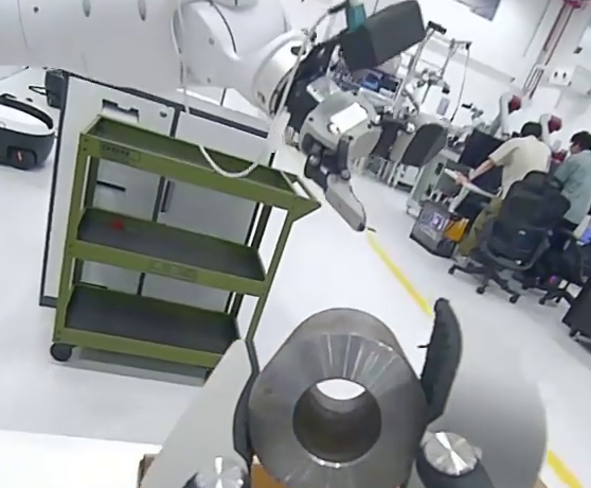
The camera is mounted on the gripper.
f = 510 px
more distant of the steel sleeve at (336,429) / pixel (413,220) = pixel (413,220)
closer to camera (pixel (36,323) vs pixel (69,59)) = pixel (69,59)
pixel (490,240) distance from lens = 11.9 ft
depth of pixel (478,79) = 20.7 ft
